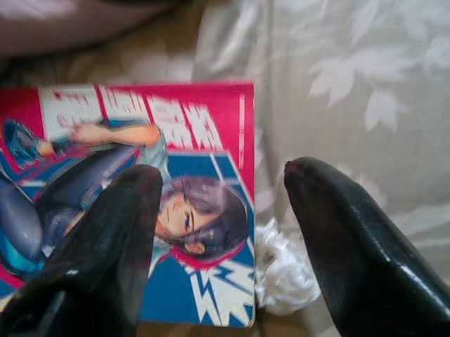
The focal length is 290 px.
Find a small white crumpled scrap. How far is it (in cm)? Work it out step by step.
Location: (281, 269)
Edges: (265, 224), (294, 312)
Size in pixels = √((294 − 265)² + (312 − 224)²) = 93 px
Physical size ≈ 4.7 cm
Distance = focal length × physical size / size in pixels = 290 × 4.7 / 93 = 14.7 cm
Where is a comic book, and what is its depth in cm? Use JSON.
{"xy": [201, 210], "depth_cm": 16.6}
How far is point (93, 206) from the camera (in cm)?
6.7
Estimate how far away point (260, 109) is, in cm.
20.1
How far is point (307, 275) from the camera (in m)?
0.148
